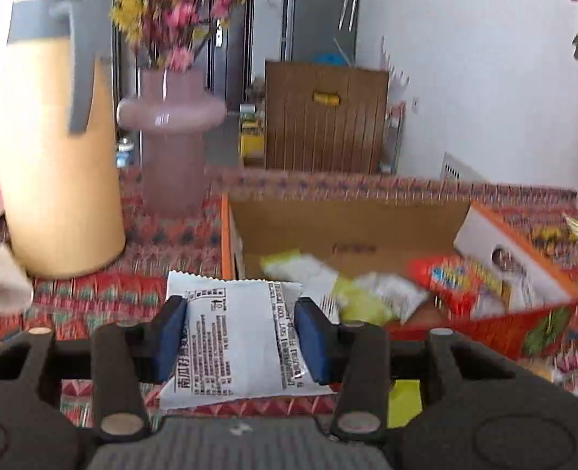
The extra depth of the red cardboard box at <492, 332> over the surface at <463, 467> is 24.1 centimetres.
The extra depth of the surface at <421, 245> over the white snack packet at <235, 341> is 38.3 centimetres.
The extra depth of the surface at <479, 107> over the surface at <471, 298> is 100.8 centimetres.
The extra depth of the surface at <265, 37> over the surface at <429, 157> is 240.6 centimetres.
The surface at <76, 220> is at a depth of 36.5 centimetres.
